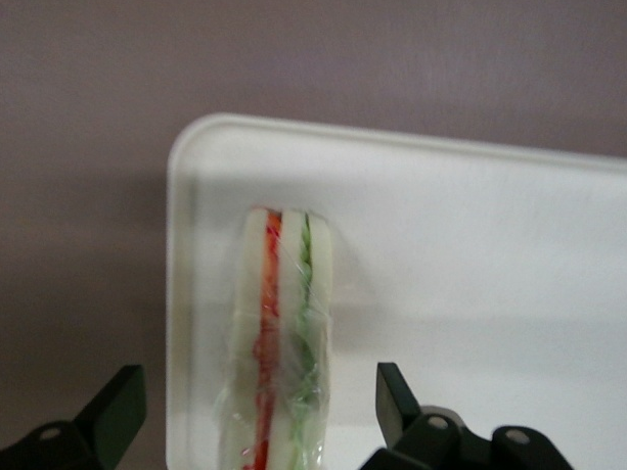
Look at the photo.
[request] So how far away from us is the point at 620,131 in this picture in centimeters?
[reply] 20.9 centimeters
[request] Tell me how far it is between the point at 344,379 and the point at 228,86. I need it in centimeters.
[reply] 19.1 centimeters
[request] how far the point at 306,47 from the point at 9,240
I need it in centimeters.
[reply] 22.2 centimeters
